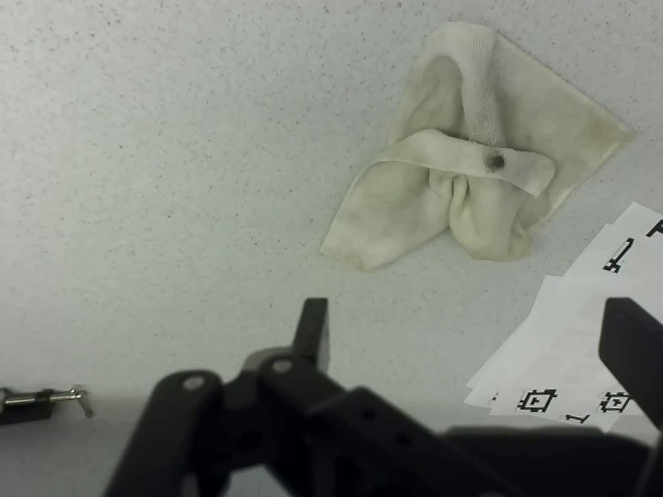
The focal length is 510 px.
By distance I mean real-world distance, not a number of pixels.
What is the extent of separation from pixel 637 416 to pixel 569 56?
20.12 inches

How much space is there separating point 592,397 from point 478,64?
0.462 meters

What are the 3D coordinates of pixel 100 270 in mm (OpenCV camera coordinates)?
(-211, 21, 480)

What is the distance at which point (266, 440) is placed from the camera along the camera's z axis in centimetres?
11.7

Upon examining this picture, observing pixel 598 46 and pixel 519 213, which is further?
pixel 519 213

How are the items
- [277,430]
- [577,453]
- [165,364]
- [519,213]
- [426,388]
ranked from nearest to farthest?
[577,453] → [277,430] → [519,213] → [165,364] → [426,388]

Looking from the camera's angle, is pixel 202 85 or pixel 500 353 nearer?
pixel 202 85

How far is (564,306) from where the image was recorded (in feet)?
1.702

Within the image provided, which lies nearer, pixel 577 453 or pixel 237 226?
pixel 577 453

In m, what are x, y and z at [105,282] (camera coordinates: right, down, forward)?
(-0.211, 0.032, 0.488)

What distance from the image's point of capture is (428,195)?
434 millimetres

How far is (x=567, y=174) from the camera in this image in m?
0.423

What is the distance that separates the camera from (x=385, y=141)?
406 millimetres

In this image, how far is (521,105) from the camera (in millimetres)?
386

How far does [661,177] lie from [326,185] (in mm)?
295

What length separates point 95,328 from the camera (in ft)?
1.719

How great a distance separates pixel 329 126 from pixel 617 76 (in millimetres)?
224

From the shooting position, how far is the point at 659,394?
124 mm

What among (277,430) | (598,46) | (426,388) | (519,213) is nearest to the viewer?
(277,430)

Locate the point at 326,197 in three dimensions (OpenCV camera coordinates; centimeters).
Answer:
(-0.4, -4.4, 43.6)

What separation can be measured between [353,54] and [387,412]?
1.056ft

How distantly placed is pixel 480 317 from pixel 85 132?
0.402 metres

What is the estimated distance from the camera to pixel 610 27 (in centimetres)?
35.5
